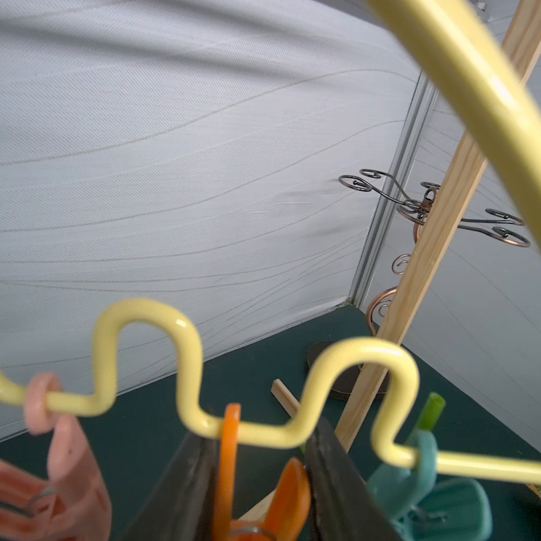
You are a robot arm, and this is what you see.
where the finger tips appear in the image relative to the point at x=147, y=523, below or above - Above.
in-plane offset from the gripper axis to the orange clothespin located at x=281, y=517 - Right: 5mm, then down: 3mm.
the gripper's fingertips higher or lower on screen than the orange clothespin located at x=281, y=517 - Higher.
